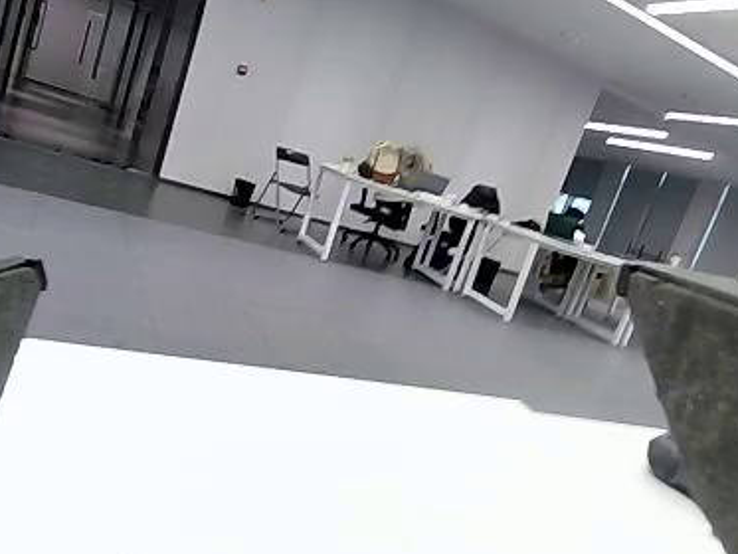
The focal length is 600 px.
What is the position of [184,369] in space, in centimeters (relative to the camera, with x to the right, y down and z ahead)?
(-15.9, 7.9, 51.7)

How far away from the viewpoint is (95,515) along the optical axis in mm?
341

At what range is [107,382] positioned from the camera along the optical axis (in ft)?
1.506

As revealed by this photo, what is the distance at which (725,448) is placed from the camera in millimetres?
82

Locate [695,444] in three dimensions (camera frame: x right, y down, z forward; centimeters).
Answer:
(4.5, 2.3, 8.8)

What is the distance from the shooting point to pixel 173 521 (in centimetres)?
35.4

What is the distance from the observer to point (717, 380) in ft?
0.273

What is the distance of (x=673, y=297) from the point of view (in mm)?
90

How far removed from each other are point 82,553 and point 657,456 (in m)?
0.581

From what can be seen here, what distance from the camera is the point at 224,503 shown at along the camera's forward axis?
38.1cm

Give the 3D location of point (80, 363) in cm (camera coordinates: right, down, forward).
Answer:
(-22.9, 6.8, 47.0)

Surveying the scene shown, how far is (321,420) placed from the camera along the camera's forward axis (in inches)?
20.37

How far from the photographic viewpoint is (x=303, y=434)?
486 mm
